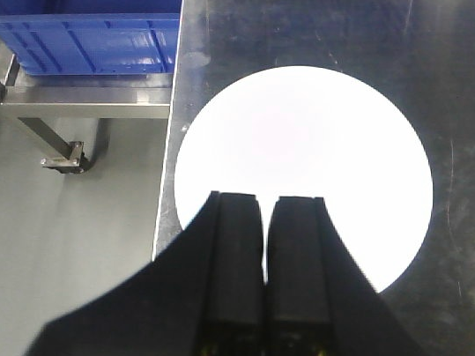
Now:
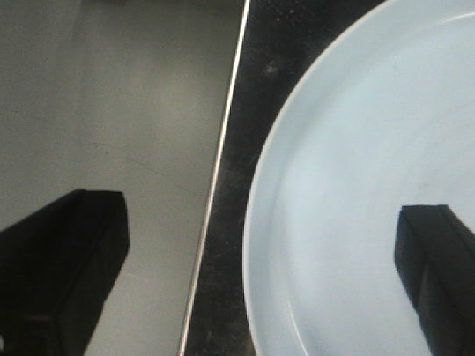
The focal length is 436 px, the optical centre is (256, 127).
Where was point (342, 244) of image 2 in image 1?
hidden
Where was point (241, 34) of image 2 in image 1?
[167, 118]
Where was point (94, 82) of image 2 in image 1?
[75, 246]
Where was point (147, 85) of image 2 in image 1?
[123, 241]
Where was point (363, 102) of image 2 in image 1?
[223, 136]
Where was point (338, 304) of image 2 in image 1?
hidden
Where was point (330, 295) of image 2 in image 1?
hidden
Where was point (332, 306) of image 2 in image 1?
hidden
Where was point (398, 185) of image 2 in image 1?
[244, 167]
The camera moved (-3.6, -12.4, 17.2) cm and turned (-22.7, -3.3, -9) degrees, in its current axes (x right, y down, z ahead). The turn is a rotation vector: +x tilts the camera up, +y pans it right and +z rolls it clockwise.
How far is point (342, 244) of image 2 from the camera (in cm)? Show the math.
Same point in image 1: hidden, so can't triangulate
Estimated depth ≈ 15.7 cm
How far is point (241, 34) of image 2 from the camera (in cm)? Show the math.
Same point in image 1: (167, 118)
Lens distortion: small
With the camera's turn undone = (167, 118) rotated by (22.7, 3.3, 9) degrees = (203, -78)
Shift in y = -78 - 34 = -112 px
Pixels from centre = -78 - 127 = -205 px
Depth = (focal length · move down - pixels from centre · move ahead) / shift = (436 · (-12.4) - (-205) · 17.2) / (-112) = (-5406.4 - (-3526)) / (-112) = -1880.4 / (-112) = 16.8 cm
